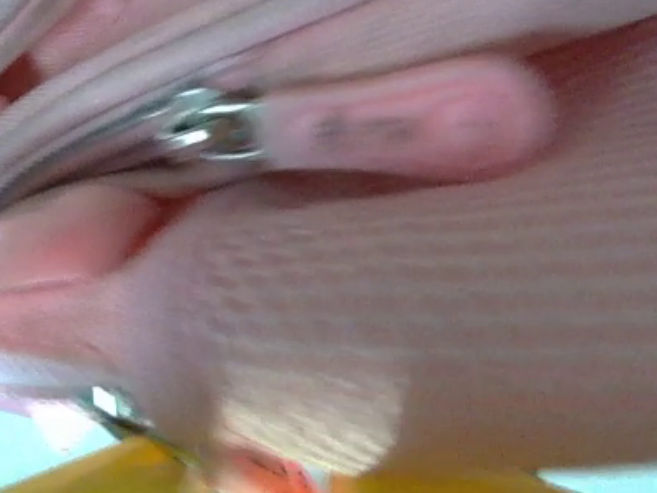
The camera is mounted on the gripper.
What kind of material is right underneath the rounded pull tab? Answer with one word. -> Fabric
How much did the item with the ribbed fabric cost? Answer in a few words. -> Can't tell from the photo.
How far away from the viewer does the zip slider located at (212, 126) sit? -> 9.9 cm
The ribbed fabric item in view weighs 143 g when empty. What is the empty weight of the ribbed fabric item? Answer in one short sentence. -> It weighs 143 g when empty.
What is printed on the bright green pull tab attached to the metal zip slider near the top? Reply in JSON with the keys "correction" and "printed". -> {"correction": "The pull tab is pink, not bright green.", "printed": "Dark markings too blurry to read"}
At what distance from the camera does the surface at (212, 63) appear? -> 9.7 cm
